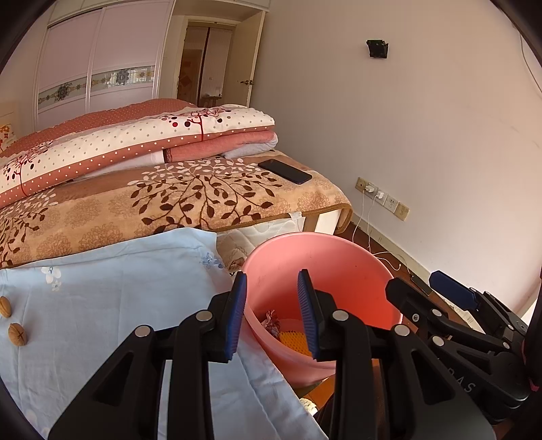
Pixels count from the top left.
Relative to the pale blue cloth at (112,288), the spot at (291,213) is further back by 26 cm.
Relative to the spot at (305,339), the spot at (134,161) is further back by 15 cm.
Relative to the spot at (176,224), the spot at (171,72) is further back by 166 cm.
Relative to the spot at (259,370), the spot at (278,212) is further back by 30 cm.
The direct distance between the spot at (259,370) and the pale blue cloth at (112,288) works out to 22 cm.
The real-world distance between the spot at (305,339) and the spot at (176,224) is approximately 32 cm.
